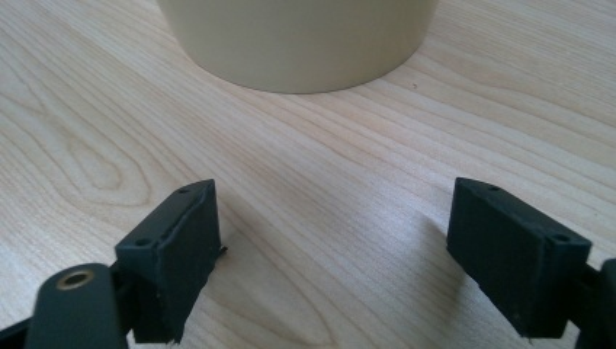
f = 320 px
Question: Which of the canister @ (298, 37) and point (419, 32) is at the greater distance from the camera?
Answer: point (419, 32)

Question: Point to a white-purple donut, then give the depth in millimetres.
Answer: not in this picture

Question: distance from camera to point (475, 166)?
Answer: roughly 119mm

